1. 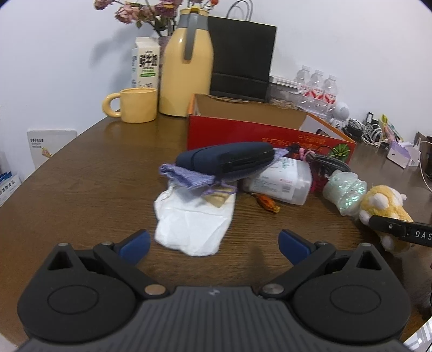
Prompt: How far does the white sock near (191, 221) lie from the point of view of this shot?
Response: 7.5 inches

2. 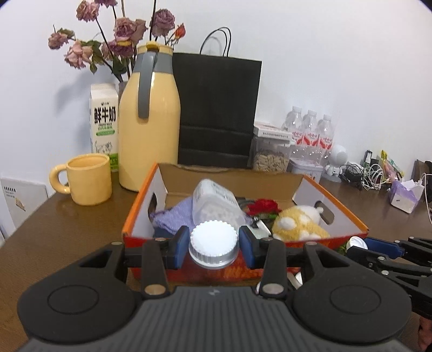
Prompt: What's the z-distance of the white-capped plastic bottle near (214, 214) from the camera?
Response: 10.0 inches

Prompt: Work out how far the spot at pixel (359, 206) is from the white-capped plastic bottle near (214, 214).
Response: 18.9 inches

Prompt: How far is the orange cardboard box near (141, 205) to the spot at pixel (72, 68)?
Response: 25.5 inches

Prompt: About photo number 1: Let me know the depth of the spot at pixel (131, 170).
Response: 10.8 inches

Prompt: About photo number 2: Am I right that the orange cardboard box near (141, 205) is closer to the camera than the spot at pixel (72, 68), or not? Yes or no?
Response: yes

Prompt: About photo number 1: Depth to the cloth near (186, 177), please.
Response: 7.4 inches

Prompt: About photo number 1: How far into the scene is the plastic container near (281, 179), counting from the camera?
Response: 9.1 inches

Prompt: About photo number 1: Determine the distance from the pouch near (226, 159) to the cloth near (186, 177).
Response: 1.6 inches

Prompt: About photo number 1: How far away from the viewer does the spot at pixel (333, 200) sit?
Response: 9.7 inches

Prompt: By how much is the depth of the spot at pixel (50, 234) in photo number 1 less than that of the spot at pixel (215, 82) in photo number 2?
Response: 12.9 inches

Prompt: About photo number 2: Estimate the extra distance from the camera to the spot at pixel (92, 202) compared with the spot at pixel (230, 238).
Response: 7.9 inches

